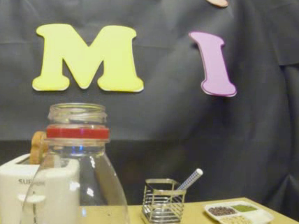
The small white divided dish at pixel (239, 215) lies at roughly 47.4 centimetres from the camera.
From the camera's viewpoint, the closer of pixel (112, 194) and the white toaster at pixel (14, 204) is pixel (112, 194).
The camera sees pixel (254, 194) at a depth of 81.5 centimetres.
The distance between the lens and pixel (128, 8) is 81.1 centimetres.
